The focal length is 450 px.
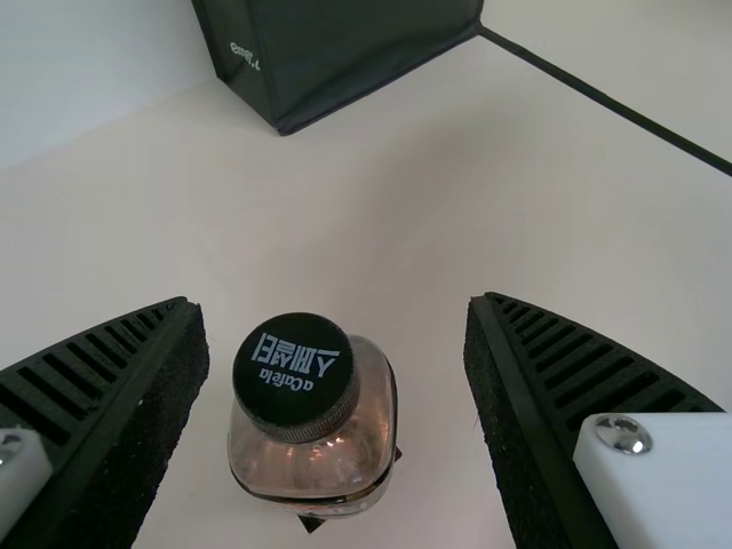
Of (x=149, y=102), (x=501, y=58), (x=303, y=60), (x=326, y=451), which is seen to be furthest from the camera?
(x=501, y=58)

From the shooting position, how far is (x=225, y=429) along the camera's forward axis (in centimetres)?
29.2

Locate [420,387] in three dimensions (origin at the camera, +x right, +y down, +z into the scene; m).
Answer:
(0.037, 0.082, 0.305)

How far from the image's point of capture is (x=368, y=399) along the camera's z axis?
161 mm

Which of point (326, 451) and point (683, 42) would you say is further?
point (683, 42)

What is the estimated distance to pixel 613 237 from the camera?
0.369 m

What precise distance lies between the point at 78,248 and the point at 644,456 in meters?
0.424

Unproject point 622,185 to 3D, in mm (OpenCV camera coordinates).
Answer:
(232, -74, 400)

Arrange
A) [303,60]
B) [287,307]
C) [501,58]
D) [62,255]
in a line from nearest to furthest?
1. [287,307]
2. [62,255]
3. [303,60]
4. [501,58]

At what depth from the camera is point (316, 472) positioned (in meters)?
0.154

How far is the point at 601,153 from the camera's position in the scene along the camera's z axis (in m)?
0.423

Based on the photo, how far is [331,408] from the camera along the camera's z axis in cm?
13.3

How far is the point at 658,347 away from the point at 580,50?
1.208 ft

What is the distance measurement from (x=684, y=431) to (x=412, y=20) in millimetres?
481

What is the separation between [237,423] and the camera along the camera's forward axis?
16.4 cm

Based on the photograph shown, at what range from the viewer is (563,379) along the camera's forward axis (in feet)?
0.290

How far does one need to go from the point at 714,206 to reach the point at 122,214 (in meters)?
0.520

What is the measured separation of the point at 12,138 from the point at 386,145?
0.353 m

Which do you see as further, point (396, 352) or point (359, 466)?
point (396, 352)

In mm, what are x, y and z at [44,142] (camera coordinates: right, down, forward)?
(-317, -123, 434)

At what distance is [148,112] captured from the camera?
46.9cm

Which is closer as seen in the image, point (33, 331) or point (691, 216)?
point (33, 331)

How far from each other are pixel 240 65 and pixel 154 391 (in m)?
0.422
